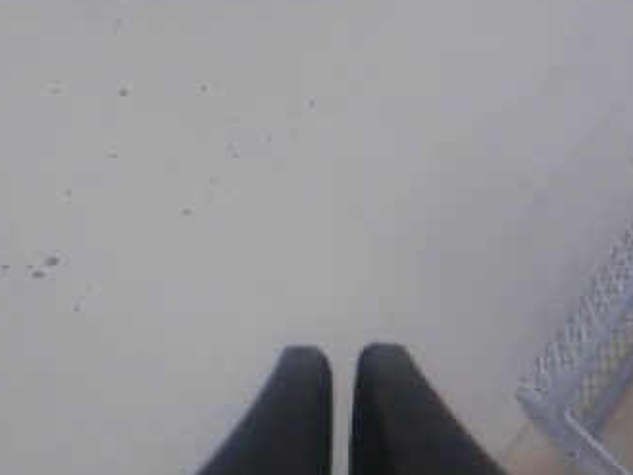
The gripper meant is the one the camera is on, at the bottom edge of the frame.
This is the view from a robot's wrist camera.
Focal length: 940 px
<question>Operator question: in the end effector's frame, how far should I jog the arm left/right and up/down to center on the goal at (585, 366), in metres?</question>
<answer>Right by 0.116m and down by 0.164m</answer>
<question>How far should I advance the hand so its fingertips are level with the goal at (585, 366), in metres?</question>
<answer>0.307m</answer>
